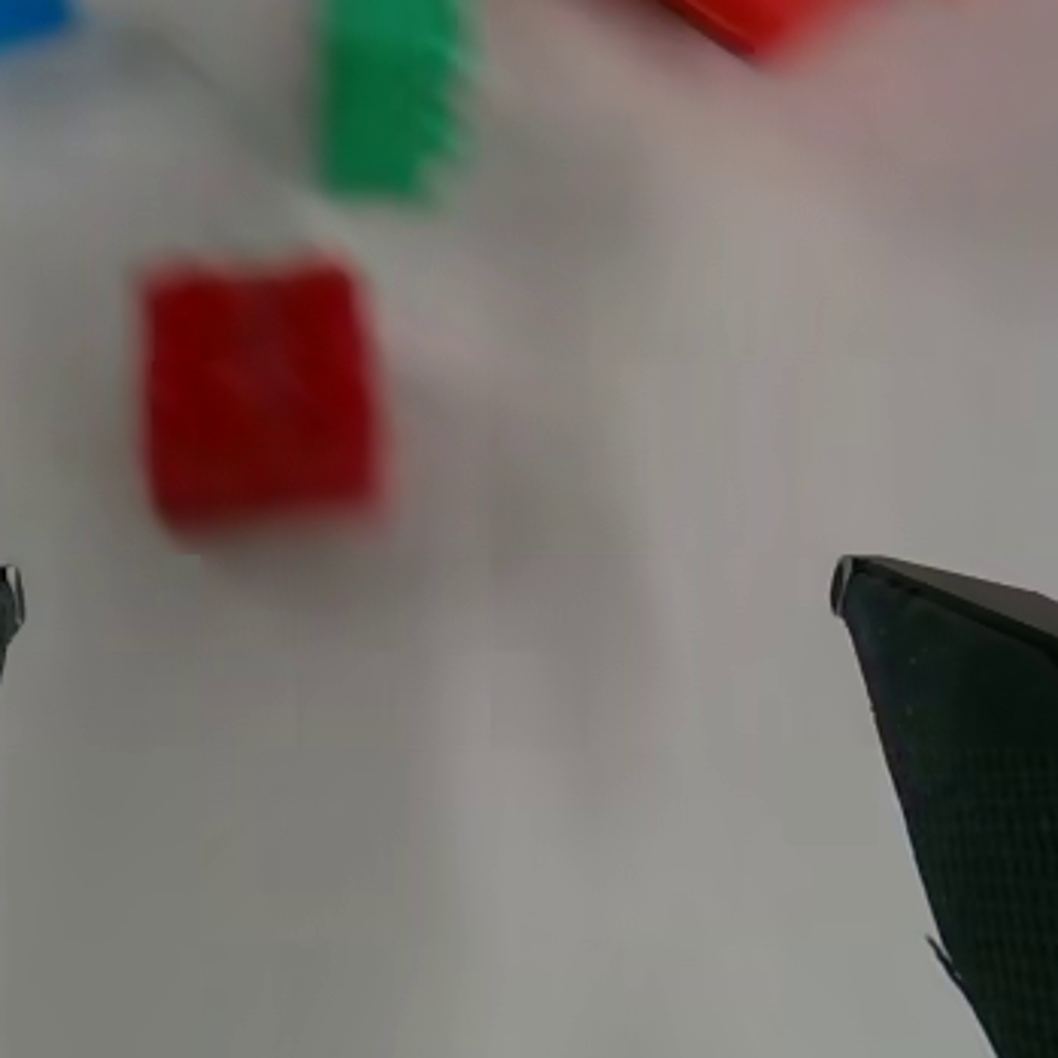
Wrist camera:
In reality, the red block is 3.4 cm wide.
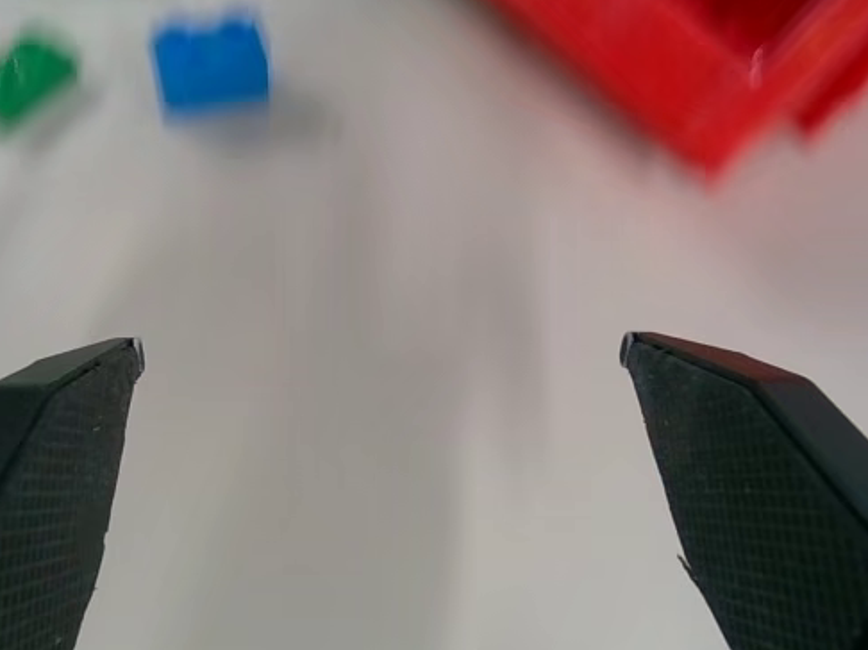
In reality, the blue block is 3.3 cm wide.
